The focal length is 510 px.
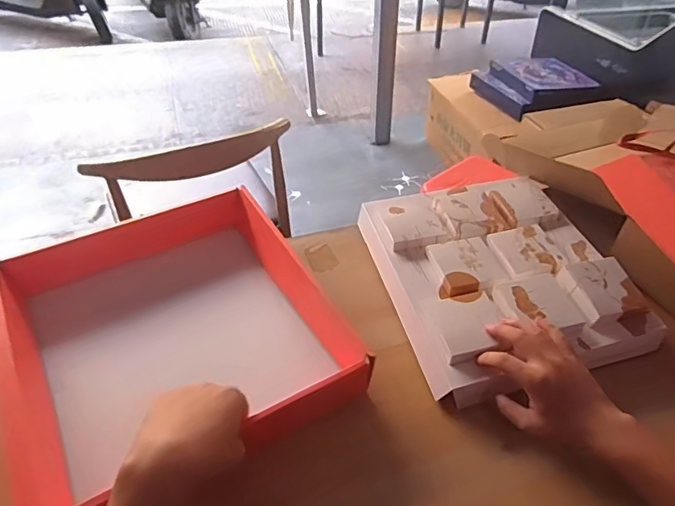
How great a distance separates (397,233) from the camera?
28.75 inches

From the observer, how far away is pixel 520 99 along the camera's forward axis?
6.500ft

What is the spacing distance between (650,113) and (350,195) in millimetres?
1318

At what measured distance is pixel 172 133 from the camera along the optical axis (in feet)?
8.621

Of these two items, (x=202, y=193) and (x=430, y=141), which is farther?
(x=430, y=141)

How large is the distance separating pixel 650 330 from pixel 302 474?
0.457 m

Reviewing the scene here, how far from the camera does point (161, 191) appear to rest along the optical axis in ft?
4.705

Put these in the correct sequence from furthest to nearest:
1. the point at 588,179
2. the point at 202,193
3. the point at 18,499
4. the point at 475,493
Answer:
the point at 202,193 → the point at 588,179 → the point at 475,493 → the point at 18,499

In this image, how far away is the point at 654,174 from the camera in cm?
69.9

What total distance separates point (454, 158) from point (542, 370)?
1.796 metres

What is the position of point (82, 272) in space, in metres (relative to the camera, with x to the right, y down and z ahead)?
(-0.361, 0.028, 0.761)

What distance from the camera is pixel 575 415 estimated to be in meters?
0.502

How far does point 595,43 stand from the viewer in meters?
2.150

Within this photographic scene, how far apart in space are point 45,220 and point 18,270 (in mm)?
1562

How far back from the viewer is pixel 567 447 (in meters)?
0.505

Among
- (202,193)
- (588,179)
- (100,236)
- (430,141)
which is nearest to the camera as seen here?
(588,179)

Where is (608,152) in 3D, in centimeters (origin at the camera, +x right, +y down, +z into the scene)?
(42.6, -15.8, 76.1)

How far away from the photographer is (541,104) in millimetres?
1966

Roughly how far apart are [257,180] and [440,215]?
878 mm

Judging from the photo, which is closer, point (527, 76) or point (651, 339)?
point (651, 339)

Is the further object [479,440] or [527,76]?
[527,76]

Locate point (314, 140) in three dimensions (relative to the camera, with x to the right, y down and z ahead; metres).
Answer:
(-0.106, -0.557, 2.529)

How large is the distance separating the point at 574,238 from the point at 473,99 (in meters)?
1.545
